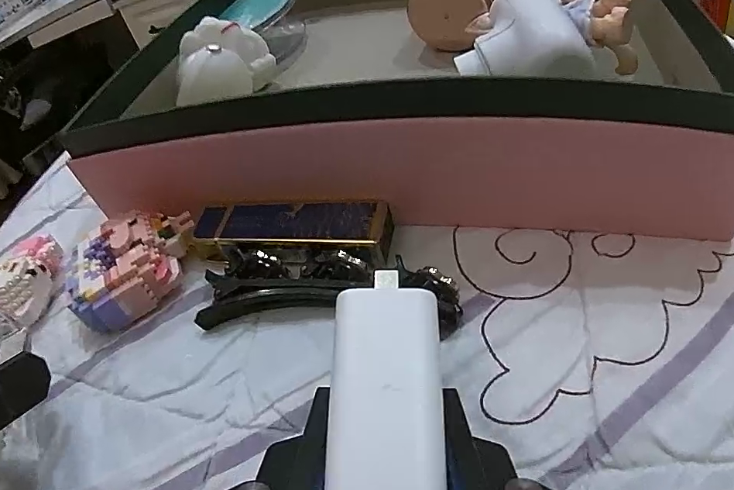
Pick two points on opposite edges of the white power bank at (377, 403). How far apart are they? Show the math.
True size ≈ 2.2 cm
Opposite edges: (330, 403), (442, 403)
Size in the image = 442 - 330 = 112 px
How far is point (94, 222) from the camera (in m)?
0.225
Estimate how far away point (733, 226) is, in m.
0.137
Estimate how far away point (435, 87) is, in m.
0.130
